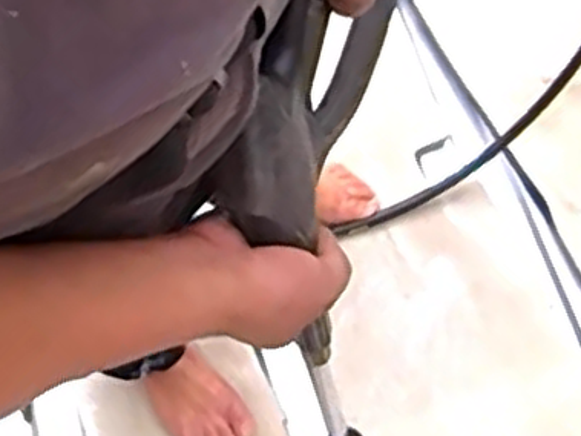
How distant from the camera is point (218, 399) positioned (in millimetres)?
1342

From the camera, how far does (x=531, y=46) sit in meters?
1.618

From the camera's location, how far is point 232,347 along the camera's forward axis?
4.599 ft

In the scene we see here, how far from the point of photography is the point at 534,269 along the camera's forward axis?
4.761 ft

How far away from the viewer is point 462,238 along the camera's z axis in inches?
57.38

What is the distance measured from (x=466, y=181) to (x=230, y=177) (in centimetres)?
102.3

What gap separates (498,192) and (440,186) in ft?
0.285

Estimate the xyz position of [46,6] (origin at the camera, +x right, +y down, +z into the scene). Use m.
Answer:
(-0.064, -0.055, 0.250)

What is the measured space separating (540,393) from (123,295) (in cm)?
102.4

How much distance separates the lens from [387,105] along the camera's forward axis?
1535mm

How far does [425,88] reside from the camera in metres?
1.553

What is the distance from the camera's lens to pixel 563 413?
1.363 meters

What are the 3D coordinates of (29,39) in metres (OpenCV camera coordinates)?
(-0.069, -0.047, 0.250)

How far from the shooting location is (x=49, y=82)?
0.265 metres

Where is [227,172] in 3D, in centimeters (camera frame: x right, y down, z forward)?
(-3.4, -2.4, 51.4)
